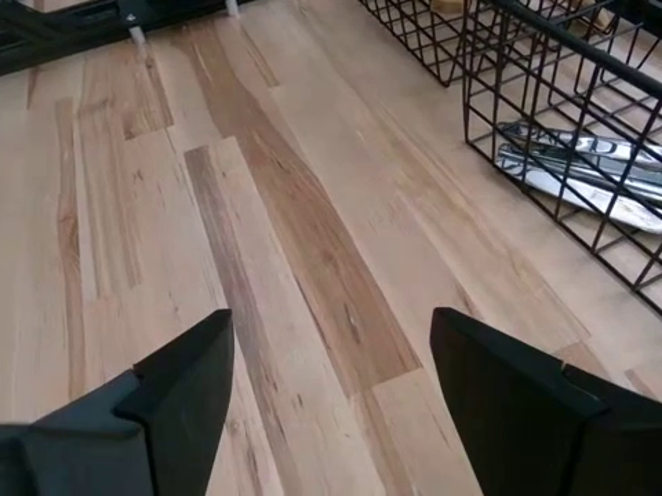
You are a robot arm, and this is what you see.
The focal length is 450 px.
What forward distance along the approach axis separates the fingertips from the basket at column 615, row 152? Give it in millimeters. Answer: The basket at column 615, row 152: 204 mm.
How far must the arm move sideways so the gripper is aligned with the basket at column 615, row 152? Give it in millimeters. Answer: Probably 199 mm to the right.
